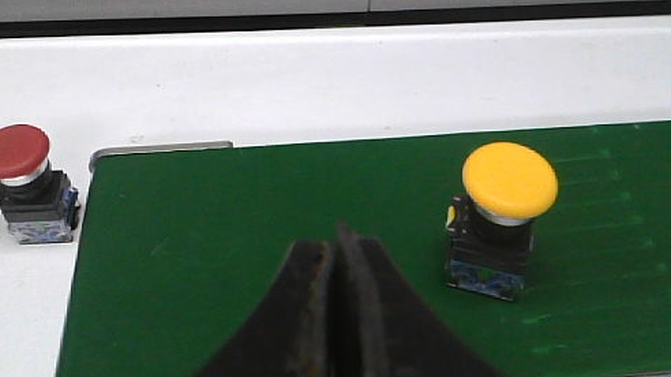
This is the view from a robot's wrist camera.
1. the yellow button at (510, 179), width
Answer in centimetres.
It measures about 4.0 centimetres.
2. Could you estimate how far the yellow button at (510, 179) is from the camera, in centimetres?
About 29.0 centimetres from the camera.
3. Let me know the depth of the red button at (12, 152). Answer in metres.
Roughly 0.368 metres.
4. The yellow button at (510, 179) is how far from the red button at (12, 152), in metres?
It's about 0.264 metres.
